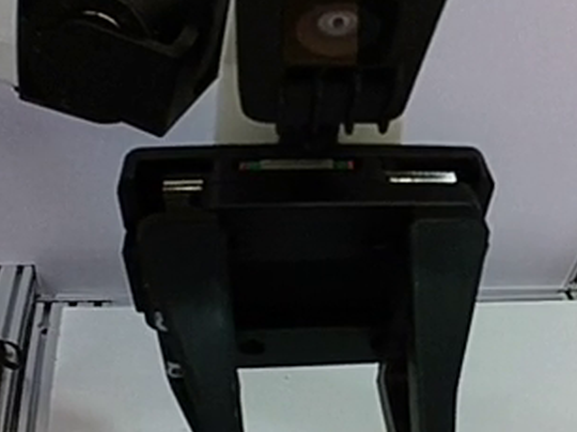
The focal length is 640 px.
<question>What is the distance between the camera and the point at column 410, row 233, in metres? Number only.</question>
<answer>0.149</answer>
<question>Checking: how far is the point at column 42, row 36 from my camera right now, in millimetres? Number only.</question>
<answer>230</answer>
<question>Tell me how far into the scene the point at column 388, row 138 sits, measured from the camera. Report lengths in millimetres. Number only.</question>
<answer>180</answer>
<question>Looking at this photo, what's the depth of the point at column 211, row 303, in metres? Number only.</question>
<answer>0.142</answer>
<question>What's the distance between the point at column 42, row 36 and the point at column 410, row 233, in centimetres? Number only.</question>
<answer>16.6</answer>
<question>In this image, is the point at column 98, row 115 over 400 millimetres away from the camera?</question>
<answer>No.</answer>
